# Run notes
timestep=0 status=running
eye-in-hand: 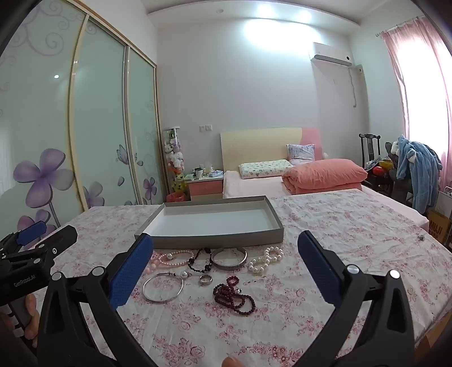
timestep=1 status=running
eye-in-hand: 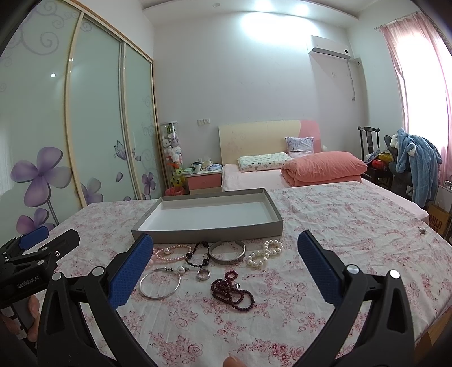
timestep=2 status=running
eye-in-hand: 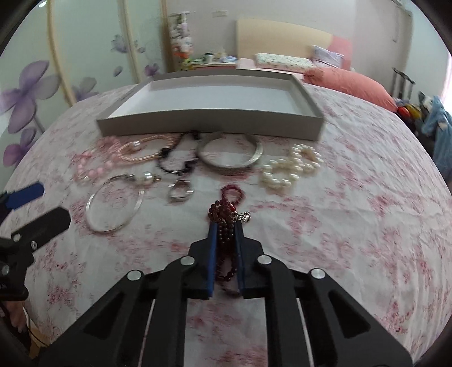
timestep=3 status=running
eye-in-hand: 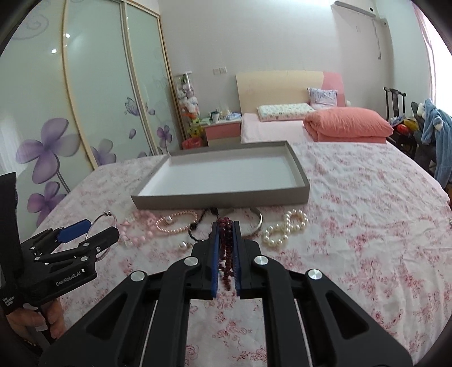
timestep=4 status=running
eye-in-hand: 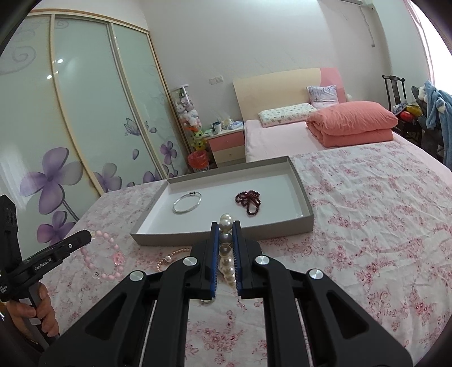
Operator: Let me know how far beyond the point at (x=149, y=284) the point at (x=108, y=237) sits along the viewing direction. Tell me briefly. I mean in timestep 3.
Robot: Something like 0.08 metres.
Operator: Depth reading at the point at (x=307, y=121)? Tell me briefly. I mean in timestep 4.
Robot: Close to 1.41 metres.
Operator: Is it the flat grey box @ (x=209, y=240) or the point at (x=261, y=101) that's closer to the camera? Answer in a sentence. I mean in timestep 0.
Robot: The flat grey box @ (x=209, y=240) is in front.
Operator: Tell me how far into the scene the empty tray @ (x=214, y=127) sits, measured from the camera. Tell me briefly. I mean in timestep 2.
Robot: 0.20 metres from the camera.
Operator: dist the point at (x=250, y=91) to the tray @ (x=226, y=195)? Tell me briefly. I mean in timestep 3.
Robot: ~2.11 metres
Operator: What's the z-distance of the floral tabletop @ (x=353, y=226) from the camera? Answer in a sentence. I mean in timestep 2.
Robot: I'd say 0.12 metres.
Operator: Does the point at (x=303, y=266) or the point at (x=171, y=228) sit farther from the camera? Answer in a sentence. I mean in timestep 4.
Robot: The point at (x=171, y=228) is the more distant one.
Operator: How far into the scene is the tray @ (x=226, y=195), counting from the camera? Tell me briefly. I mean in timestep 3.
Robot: 0.27 metres from the camera.
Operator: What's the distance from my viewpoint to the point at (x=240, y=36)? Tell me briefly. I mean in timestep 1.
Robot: Roughly 1.92 metres.
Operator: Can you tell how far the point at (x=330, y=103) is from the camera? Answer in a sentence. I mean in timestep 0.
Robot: It's 2.20 metres away.
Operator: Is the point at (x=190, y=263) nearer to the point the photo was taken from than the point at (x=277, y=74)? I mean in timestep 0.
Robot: yep
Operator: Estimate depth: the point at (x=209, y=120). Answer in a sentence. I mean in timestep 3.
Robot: It's roughly 2.10 metres from the lens.
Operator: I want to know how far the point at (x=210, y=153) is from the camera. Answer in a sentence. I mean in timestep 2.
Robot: It's roughly 0.19 metres from the lens.
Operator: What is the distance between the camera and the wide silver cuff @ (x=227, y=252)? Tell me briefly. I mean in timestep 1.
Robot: 0.30 metres or so.
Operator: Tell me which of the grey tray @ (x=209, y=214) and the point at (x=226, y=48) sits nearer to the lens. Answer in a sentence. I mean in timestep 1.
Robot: The grey tray @ (x=209, y=214) is closer.
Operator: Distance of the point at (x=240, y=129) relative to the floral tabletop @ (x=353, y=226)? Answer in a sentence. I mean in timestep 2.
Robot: My estimate is 0.16 metres.
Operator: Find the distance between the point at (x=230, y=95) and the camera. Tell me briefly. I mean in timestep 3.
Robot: Approximately 2.10 metres.
